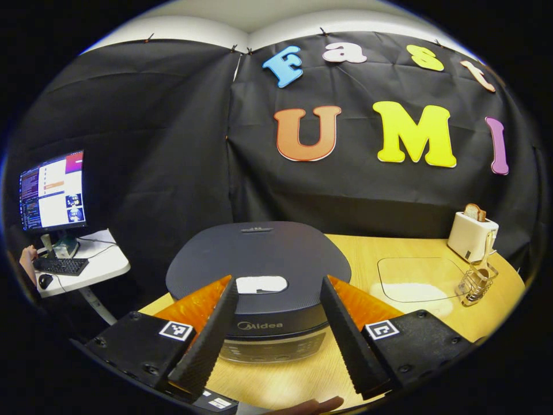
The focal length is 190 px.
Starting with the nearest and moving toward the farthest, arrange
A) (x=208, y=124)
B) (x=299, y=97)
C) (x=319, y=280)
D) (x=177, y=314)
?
1. (x=177, y=314)
2. (x=319, y=280)
3. (x=299, y=97)
4. (x=208, y=124)

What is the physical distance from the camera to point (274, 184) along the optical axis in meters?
0.72

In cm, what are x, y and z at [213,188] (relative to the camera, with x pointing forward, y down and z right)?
(81.4, -9.9, -29.5)

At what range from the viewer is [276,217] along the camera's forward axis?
77.4 centimetres

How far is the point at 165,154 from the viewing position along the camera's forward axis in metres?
0.68

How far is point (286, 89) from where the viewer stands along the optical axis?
67.3 cm

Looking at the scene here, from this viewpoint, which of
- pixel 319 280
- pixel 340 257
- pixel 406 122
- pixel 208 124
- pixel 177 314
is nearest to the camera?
pixel 177 314

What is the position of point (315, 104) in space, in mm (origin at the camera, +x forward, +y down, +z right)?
(620, -473, 153)

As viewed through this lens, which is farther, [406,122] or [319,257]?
[406,122]

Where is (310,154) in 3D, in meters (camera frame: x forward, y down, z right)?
(0.651, -0.227, 0.125)

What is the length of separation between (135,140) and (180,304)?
84.3 centimetres

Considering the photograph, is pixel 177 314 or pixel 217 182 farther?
pixel 217 182

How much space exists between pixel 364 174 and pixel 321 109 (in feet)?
1.10

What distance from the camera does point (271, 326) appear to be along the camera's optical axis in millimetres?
115

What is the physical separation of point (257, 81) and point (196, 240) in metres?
0.94

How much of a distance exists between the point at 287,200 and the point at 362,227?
313 mm

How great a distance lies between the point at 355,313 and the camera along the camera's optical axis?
8.4cm

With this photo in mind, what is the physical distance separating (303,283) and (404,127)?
662 mm

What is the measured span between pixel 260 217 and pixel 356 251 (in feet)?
1.44

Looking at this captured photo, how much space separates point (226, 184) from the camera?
84.6 cm

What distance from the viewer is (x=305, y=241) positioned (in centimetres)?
21.2

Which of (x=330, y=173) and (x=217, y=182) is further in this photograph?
(x=217, y=182)

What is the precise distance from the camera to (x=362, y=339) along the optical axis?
57 mm
